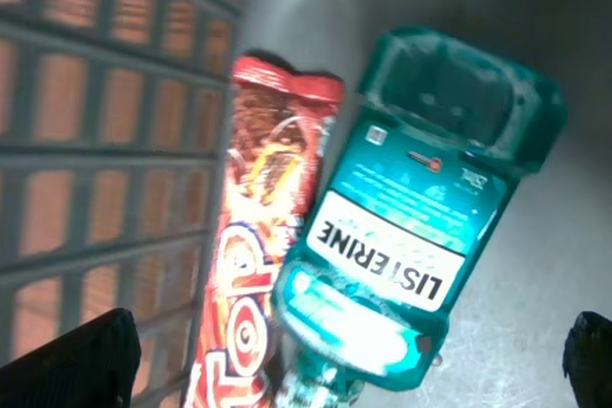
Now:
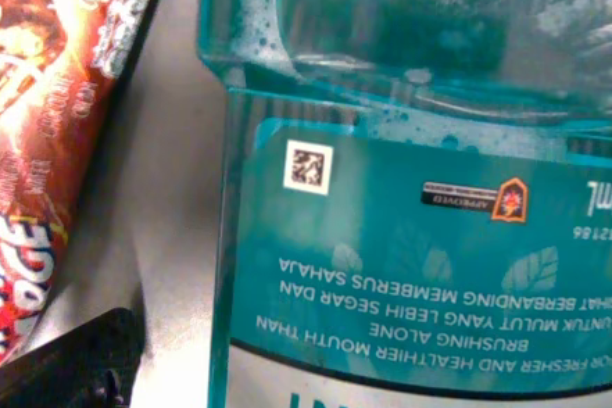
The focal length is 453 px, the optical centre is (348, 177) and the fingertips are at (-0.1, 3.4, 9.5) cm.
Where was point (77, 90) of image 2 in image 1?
[311, 163]
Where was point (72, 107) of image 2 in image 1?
[311, 169]
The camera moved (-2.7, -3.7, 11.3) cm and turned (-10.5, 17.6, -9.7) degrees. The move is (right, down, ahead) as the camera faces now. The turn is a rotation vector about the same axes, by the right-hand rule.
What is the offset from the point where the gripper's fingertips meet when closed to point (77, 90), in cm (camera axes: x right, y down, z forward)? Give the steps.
Match in image 1: (311, 163)
Lens distortion: small
Without the rotation = (311, 163) rotated by (10.5, -17.6, 9.7) degrees = (171, 54)
Parallax in x = 171 - 77 = 94 px
Pixels from centre = 171 - 348 = -177 px
Depth = (focal length * move right - pixels from centre * move ahead) / parallax = (453 * (-2.7) - (-177) * 11.3) / 94 = (-1223.1 - (-2000.1)) / 94 = 777 / 94 = 8.3 cm
Right of the camera = (x - centre x) * depth / focal length = (77 - 348) * 8.3 / 453 = -5.0 cm
Down from the camera = (y - centre y) * depth / focal length = (90 - 177) * 8.3 / 453 = -1.6 cm
Offset = (right, down, depth) - fingertips = (-5.0, -1.6, 8.3) - (-0.1, 3.4, 9.5) = (-4.9, -5.0, -1.2) cm
Would closing now pinch that exact spot? no
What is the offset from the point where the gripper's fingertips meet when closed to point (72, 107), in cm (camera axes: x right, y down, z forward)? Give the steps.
Match in image 1: (311, 169)
Lens distortion: small
Without the rotation = (311, 169) rotated by (10.5, -17.6, 9.7) degrees = (170, 61)
Parallax in x = 170 - 72 = 98 px
Pixels from centre = 170 - 348 = -178 px
Depth = (focal length * move right - pixels from centre * move ahead) / parallax = (453 * (-2.7) - (-178) * 11.3) / 98 = (-1223.1 - (-2011.4)) / 98 = 788.3 / 98 = 8.0 cm
Right of the camera = (x - centre x) * depth / focal length = (72 - 348) * 8.0 / 453 = -4.9 cm
Down from the camera = (y - centre y) * depth / focal length = (107 - 177) * 8.0 / 453 = -1.2 cm
Offset = (right, down, depth) - fingertips = (-4.9, -1.2, 8.0) - (-0.1, 3.4, 9.5) = (-4.8, -4.6, -1.5) cm
Would closing now pinch that exact spot? no
